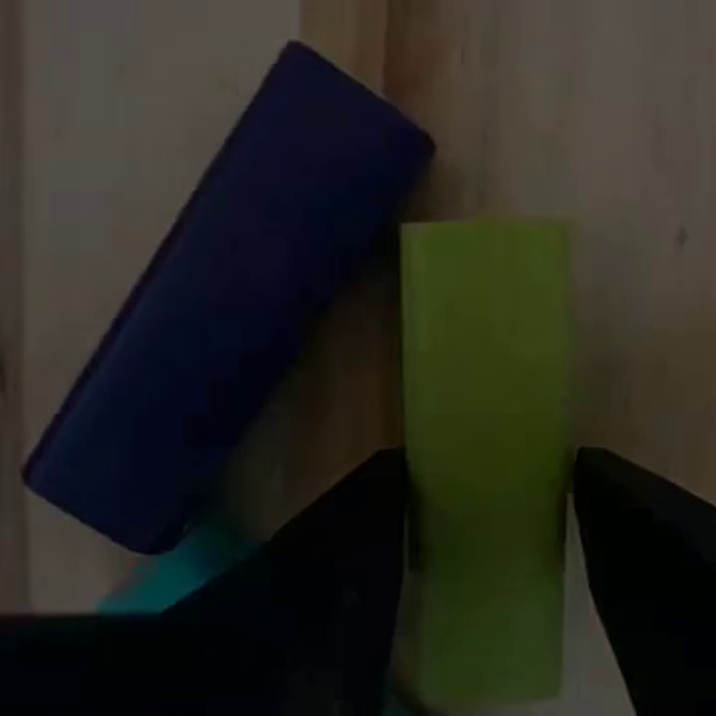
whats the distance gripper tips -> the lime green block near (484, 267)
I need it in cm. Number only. 3.8
